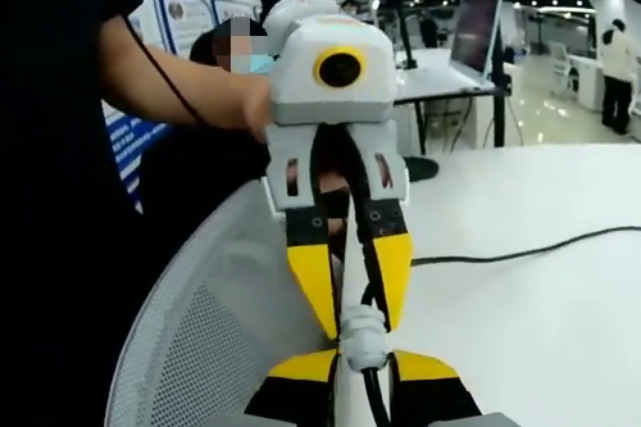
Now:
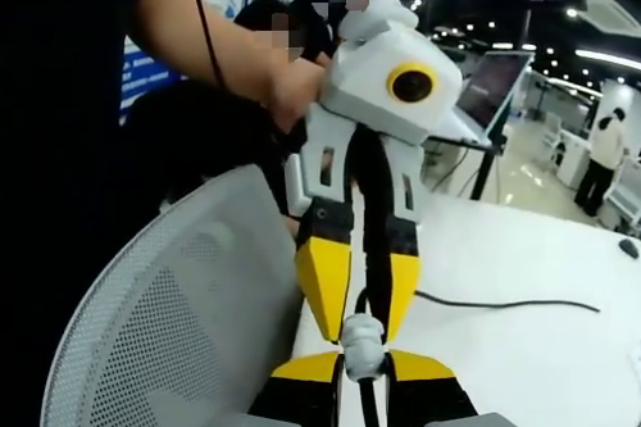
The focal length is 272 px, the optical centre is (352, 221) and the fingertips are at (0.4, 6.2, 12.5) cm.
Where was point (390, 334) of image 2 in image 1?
[392, 320]
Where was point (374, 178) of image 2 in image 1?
[351, 168]
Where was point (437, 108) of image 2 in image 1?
[379, 80]
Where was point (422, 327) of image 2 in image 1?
[464, 291]
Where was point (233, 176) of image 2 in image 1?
[238, 196]
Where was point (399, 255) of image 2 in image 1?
[383, 238]
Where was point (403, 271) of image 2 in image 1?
[390, 252]
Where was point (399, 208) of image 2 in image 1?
[376, 190]
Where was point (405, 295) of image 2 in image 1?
[400, 276]
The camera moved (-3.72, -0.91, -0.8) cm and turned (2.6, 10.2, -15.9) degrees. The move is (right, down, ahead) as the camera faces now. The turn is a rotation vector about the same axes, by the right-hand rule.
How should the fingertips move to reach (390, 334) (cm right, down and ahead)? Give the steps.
Match in image 1: (392, 320)
Lens distortion: small
With the camera's turn undone = (392, 320) rotated by (-2.6, -10.2, 15.9) degrees = (313, 335)
Parallax in x = 313 - 390 = -77 px
Pixels from centre = 313 - 352 = -39 px
Depth = (focal length × move right - pixels from centre × move ahead) / parallax = (272 × (-3.72) - (-39) × (-0.8)) / (-77) = (-1011.84 - 31.2) / (-77) = -1043.04 / (-77) = 13.5 cm
Right of the camera ≈ 2.0 cm
Down from the camera ≈ 6.0 cm
Offset = (right, down, depth) - fingertips = (2.0, 6.0, 13.5) - (0.4, 6.2, 12.5) = (1.6, -0.2, 1.0) cm
Between the fingers? maybe
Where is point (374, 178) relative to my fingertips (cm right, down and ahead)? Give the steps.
Match in image 1: (351, 168)
Lens distortion: small
With the camera's turn undone = (351, 168) rotated by (-2.6, -10.2, 15.9) degrees = (316, 175)
Parallax in x = 316 - 374 = -58 px
Pixels from centre = 316 - 352 = -36 px
Depth = (focal length × move right - pixels from centre × move ahead) / parallax = (272 × (-3.72) - (-36) × (-0.8)) / (-58) = (-1011.84 - 28.8) / (-58) = -1040.64 / (-58) = 17.9 cm
Right of the camera = (x - centre x) × depth / focal length = (374 - 352) × 17.9 / 272 = 1.4 cm
Down from the camera = (y - centre y) × depth / focal length = (178 - 221) × 17.9 / 272 = -2.8 cm
Offset = (right, down, depth) - fingertips = (1.4, -2.8, 17.9) - (0.4, 6.2, 12.5) = (1.0, -9.0, 5.4) cm
Between the fingers? no
